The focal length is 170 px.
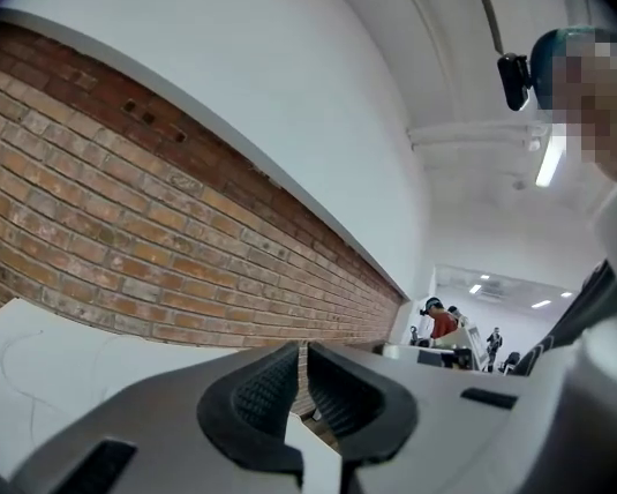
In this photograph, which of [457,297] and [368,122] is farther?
[457,297]

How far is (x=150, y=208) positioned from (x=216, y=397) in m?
0.568

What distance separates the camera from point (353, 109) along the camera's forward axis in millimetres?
773

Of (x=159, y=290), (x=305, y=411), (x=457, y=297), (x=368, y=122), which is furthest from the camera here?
(x=457, y=297)

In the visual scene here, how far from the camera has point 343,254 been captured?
1.092 m

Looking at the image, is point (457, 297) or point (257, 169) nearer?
point (257, 169)

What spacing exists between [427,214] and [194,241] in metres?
3.014

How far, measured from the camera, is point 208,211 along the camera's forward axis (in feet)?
1.698

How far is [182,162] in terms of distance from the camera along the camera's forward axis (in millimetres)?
437

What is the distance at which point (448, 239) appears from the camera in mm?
2436

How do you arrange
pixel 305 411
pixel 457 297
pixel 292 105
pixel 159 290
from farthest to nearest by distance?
pixel 457 297, pixel 305 411, pixel 292 105, pixel 159 290

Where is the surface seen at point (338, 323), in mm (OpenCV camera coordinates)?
(218, 552, 1176)

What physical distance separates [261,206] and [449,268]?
3.002 m

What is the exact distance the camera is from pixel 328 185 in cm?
69.9

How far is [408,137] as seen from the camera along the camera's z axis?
149.7 centimetres

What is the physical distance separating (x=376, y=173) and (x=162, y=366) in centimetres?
131.9

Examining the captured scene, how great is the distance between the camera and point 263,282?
27.59 inches

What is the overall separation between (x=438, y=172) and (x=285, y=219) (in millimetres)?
2552

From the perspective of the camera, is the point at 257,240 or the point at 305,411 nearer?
the point at 257,240

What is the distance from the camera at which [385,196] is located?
44.66 inches

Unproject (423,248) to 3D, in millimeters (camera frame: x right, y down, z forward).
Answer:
(1846, 12, 2503)

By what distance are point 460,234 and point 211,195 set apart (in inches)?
131.71

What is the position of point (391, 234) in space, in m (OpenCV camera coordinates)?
(0.651, -0.099, 1.294)
